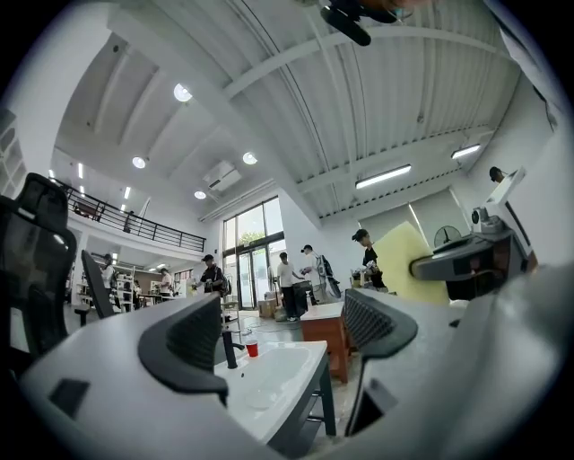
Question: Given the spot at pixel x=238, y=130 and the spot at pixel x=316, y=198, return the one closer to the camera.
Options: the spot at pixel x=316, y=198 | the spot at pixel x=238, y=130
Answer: the spot at pixel x=238, y=130

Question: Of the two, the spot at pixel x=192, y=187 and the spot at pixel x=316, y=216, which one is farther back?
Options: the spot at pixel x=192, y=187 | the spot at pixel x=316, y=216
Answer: the spot at pixel x=192, y=187

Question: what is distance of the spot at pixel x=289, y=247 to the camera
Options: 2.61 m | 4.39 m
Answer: 4.39 m

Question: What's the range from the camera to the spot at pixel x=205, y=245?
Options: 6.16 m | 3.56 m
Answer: 6.16 m

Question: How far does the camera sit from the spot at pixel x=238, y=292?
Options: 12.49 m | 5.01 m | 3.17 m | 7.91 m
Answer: 5.01 m

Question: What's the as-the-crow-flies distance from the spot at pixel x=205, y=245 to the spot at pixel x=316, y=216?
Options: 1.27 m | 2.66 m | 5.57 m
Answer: 5.57 m

